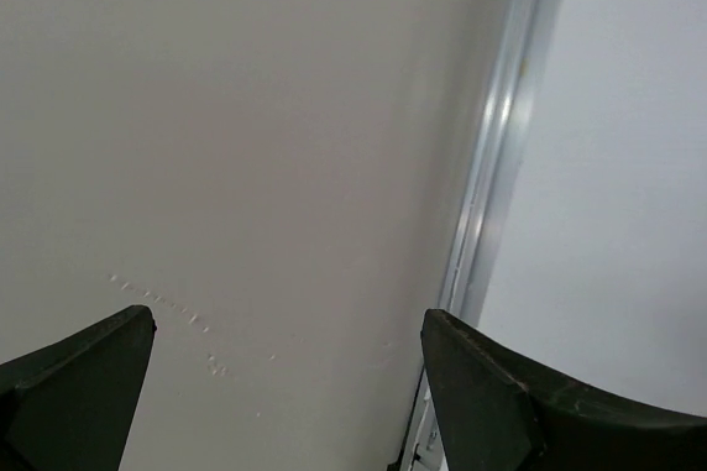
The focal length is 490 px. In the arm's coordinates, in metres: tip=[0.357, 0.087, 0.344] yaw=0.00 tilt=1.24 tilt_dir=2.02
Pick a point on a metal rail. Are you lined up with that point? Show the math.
Metal rail: pixel (478, 221)
Where the gripper would land if lowered vertically: (657, 324)
Error right in the picture ≈ -0.156 m
Error up in the picture ≈ 0.108 m
Picture right, in the arm's axes = (cos(yaw), sin(yaw)) = (cos(0.00), sin(0.00)) = (1.000, 0.000)
Picture up, in the arm's axes = (-sin(yaw), cos(yaw)) = (0.000, 1.000)
Move = error right · picture right + error up · picture up = -0.156 · (1.000, 0.000) + 0.108 · (0.000, 1.000) = (-0.156, 0.108) m
Goal = tip + move = (0.357, 0.087) + (-0.156, 0.108) = (0.201, 0.195) m
Length of the move = √((-0.156)² + 0.108²) = 0.190 m
Lined up (within 0.02 m)? 0.190 ≥ 0.02, so no
